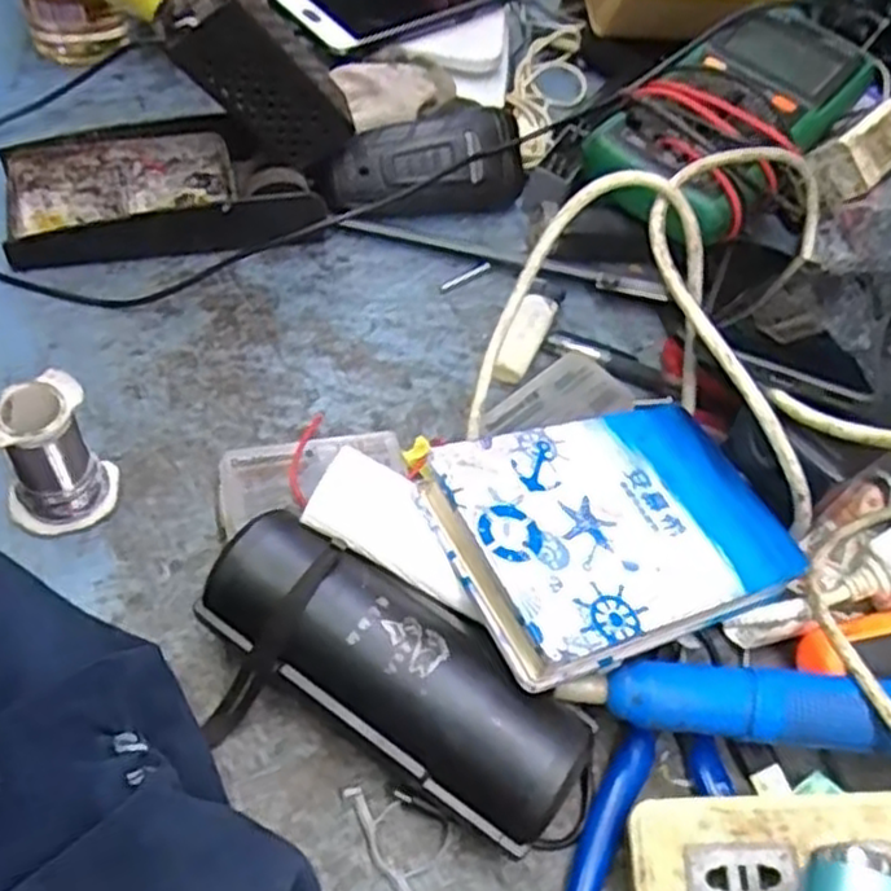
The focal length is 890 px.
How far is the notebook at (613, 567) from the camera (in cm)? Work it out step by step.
Edge pixels: (462, 584), (734, 468)
True size ~ 12.1 cm
Size in pixels = sqrt((734 - 462)**2 + (584 - 468)**2) = 296 px
Depth = focal length * true size / size in pixels = 890 * 12.1 / 296 = 36.4 cm
